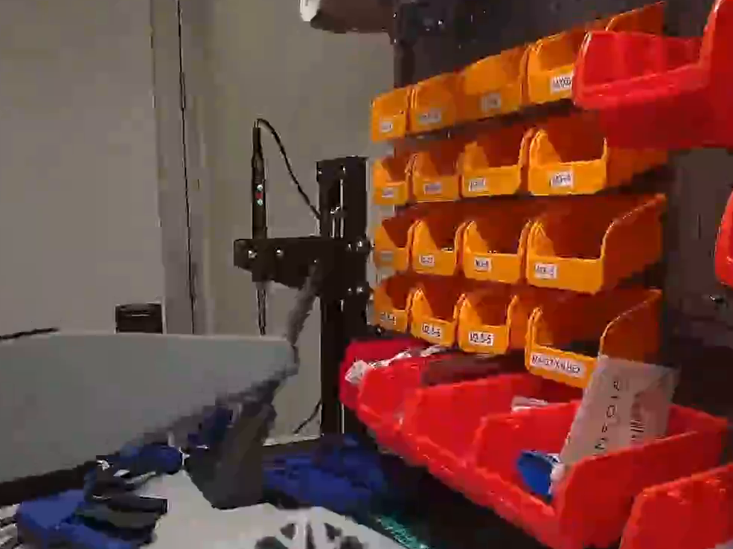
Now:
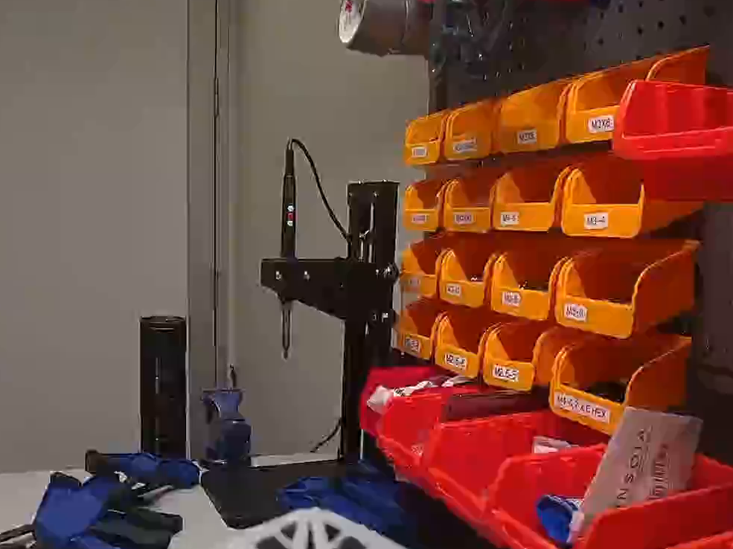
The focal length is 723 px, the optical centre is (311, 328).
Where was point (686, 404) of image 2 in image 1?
[659, 354]
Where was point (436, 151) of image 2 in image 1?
[402, 124]
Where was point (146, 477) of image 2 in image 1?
[129, 463]
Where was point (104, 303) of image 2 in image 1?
[78, 294]
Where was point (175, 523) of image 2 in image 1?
[160, 506]
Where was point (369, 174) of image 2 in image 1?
[337, 152]
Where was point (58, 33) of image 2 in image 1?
[20, 34]
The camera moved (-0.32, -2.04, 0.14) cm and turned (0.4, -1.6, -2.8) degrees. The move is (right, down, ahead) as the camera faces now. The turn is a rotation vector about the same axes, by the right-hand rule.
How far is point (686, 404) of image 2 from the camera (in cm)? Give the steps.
Match in image 1: (659, 354)
Lens distortion: too large to triangulate
Depth ≈ 58.1 cm
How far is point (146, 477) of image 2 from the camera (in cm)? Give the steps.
Match in image 1: (129, 463)
Lens distortion: small
Without the rotation = (129, 463) rotated by (-0.4, 1.6, 2.8) degrees = (144, 459)
Disparity in y = 459 − 477 = -18 px
Pixels from centre = 459 − 328 = 131 px
Depth = (focal length × move down − pixels from centre × move ahead) ÷ disparity = (723 × (-2.04) − 131 × 0.14) ÷ (-18) = (-1474.92 − 18.34) ÷ (-18) = -1493.26 ÷ (-18) = 83.0 cm
